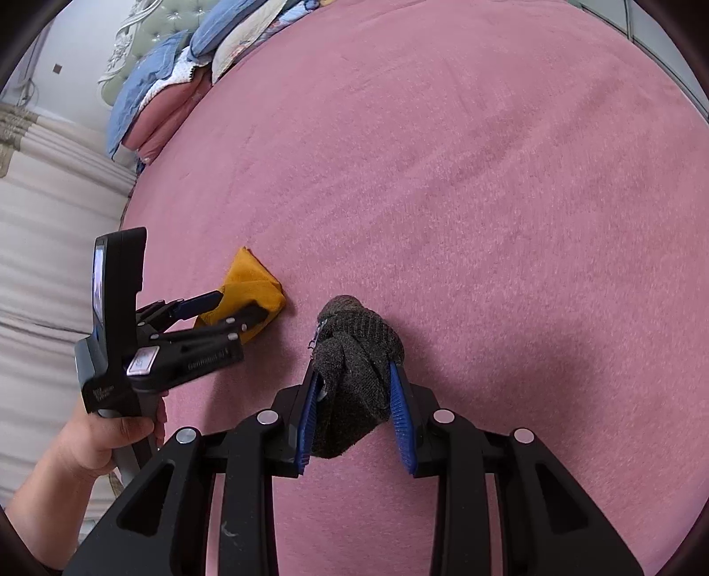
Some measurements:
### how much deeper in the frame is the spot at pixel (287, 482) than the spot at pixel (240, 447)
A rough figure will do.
14 cm.

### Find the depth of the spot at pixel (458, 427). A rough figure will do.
7 cm.

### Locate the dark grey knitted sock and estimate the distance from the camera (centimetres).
(354, 328), 12 cm

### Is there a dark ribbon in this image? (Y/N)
N.

